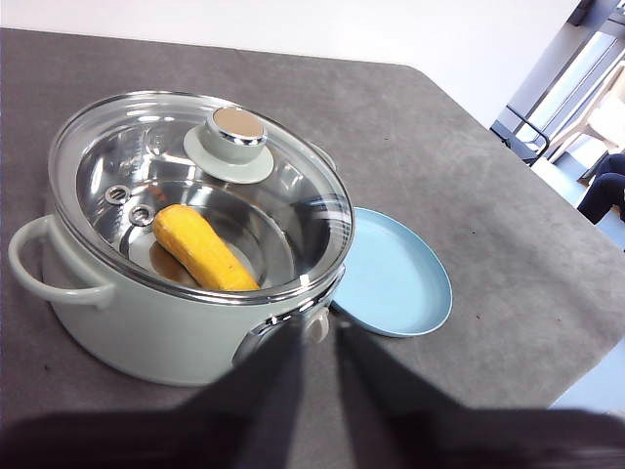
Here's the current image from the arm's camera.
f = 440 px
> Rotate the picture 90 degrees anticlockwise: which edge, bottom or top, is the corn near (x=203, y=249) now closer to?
bottom
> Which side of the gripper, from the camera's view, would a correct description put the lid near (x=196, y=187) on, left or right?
left
